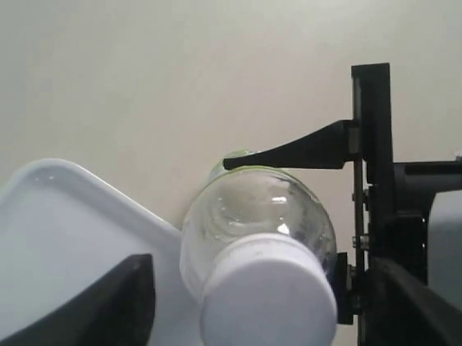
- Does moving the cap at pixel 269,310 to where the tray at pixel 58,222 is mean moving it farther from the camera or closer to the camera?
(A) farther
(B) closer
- (A)
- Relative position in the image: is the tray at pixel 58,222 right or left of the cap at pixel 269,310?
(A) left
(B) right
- (A)
